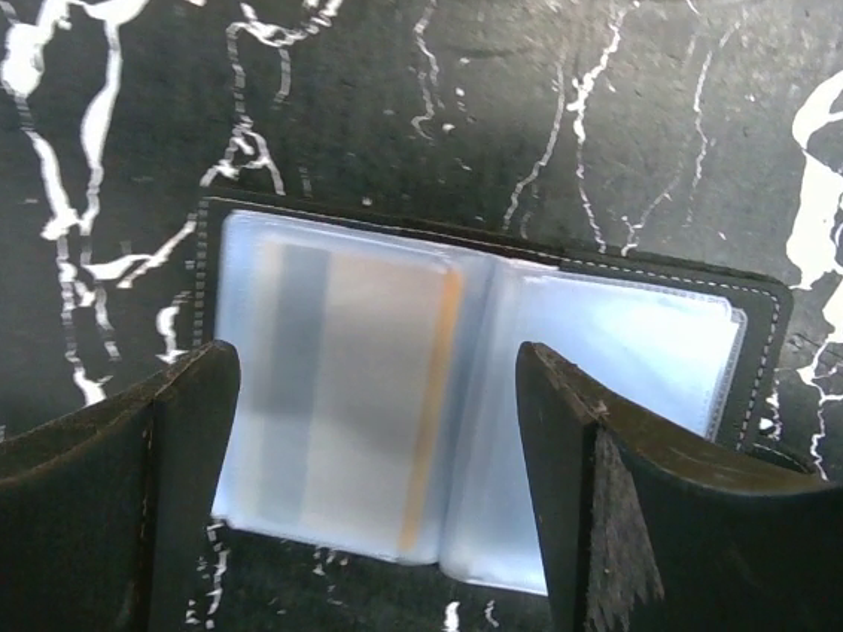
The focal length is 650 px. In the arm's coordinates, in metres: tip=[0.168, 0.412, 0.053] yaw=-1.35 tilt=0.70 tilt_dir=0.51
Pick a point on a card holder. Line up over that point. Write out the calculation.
Card holder: at (376, 312)
Going straight down, the gripper lands at: (404, 319)
Error right in the image ≈ -0.009 m
Error up in the image ≈ 0.002 m
Image right, in the arm's axes = (cos(yaw), sin(yaw)) = (cos(-1.35), sin(-1.35)) = (0.219, -0.976)
Image up, in the arm's axes = (-sin(yaw), cos(yaw)) = (0.976, 0.219)
Move = error right × image right + error up × image up = -0.009 × (0.219, -0.976) + 0.002 × (0.976, 0.219) = (0.000, 0.009) m
Goal = tip + move = (0.168, 0.412) + (0.000, 0.009) = (0.168, 0.421) m
Length of the move = √(0.000² + 0.009²) = 0.009 m
Lined up before the move (within 0.02 m)? 0.009 < 0.02, so yes
